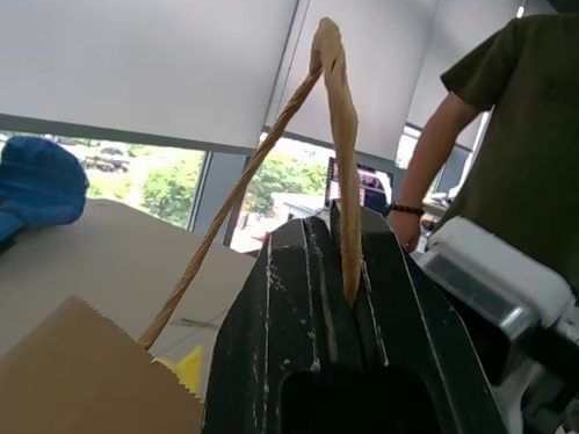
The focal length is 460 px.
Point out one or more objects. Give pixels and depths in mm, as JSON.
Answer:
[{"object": "dark green shirt", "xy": [557, 115], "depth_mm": 898}, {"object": "handle", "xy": [342, 128], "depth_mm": 66}]

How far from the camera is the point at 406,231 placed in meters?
0.928

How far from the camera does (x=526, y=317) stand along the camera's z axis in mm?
136

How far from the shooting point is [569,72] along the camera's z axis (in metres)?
0.891

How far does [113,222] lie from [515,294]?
73.0cm

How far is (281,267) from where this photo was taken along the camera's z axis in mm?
71

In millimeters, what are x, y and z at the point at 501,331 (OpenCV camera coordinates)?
(59, 32, 129)

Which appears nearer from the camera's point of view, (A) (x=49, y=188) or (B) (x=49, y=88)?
(A) (x=49, y=188)

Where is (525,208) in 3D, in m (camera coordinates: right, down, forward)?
(0.471, -0.018, 0.923)

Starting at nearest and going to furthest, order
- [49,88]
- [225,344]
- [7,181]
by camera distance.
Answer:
[225,344], [7,181], [49,88]

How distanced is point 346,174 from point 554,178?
98.6 centimetres

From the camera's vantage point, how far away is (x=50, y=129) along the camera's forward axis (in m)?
0.911

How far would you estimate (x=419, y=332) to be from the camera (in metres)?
0.061

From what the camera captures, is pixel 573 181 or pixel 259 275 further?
pixel 573 181

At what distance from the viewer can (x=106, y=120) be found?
3.404 feet

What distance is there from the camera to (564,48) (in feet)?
2.936

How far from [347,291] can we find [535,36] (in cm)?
104.7

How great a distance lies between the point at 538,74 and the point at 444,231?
0.917 metres
